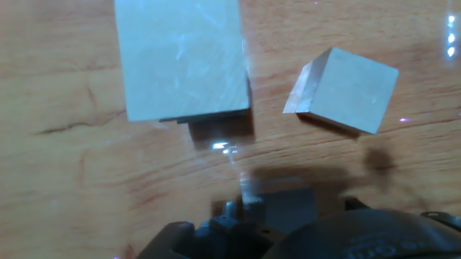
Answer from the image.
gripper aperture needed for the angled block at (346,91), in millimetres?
Around 59 mm.
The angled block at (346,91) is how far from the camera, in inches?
Around 10.6 in.
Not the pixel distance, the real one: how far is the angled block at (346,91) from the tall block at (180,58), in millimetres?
Around 166 mm.
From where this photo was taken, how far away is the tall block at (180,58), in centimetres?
Around 15.2 cm.
